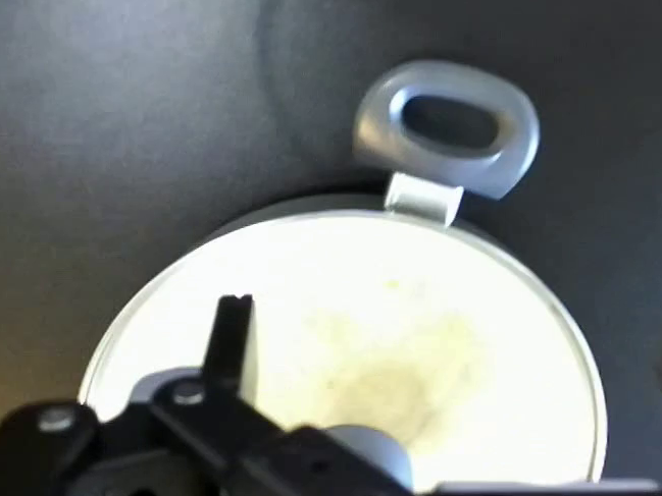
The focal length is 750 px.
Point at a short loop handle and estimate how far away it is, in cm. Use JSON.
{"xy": [445, 168], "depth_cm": 33.6}
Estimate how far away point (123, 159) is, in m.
0.400
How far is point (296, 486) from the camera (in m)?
0.088
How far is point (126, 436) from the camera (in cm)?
11.4
